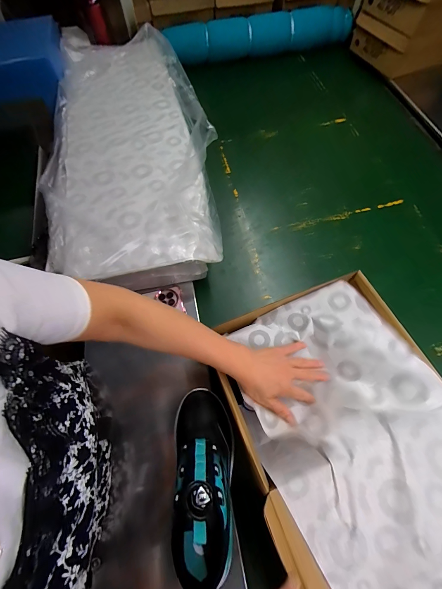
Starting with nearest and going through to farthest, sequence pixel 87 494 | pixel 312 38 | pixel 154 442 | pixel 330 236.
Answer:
pixel 87 494
pixel 154 442
pixel 330 236
pixel 312 38

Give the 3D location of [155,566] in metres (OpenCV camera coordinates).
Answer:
(-0.132, 0.545, 0.586)

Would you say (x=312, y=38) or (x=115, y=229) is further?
(x=312, y=38)

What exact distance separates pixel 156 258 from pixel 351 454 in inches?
17.51

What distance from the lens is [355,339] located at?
0.457m

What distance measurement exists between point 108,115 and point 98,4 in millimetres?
693

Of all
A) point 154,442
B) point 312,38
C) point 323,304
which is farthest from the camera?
point 312,38

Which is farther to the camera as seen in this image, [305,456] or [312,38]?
[312,38]

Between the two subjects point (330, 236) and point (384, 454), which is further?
point (330, 236)

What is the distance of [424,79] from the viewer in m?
1.030

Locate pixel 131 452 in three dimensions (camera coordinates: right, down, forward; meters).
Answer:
(-0.168, 0.293, 0.535)

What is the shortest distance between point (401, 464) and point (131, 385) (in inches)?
20.77

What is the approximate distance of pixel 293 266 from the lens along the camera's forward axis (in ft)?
2.221

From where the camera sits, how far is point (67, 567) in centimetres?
23.1

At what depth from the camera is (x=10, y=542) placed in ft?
0.600

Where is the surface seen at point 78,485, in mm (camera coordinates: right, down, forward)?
(-125, 168, 252)

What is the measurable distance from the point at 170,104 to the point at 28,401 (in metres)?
0.852

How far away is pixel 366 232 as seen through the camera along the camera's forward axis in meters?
0.720

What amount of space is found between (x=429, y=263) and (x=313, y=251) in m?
0.268

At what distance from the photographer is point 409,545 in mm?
370

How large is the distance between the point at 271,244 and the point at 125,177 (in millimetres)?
385

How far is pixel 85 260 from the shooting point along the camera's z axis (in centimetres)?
51.6

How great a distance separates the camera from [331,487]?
1.284ft
